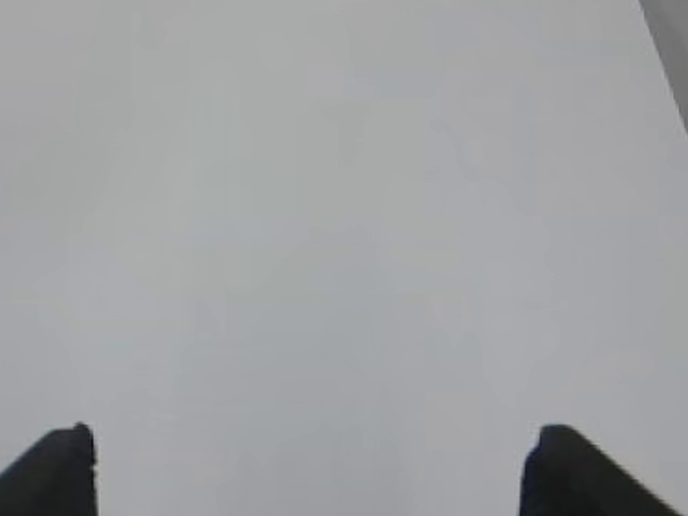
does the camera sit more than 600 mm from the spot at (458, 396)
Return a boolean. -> false
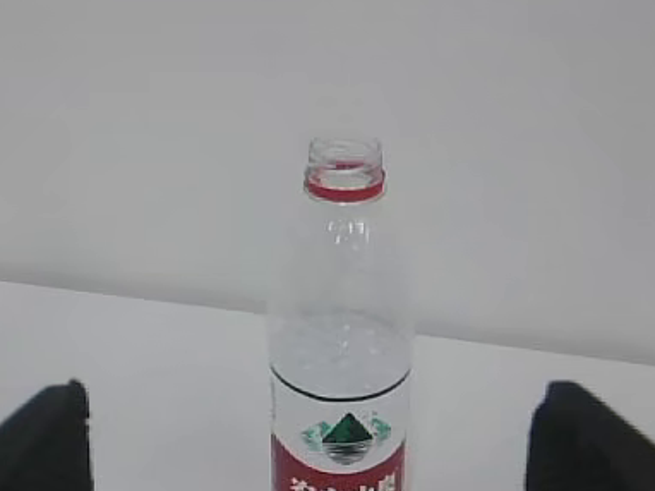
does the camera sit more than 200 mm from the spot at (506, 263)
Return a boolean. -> true
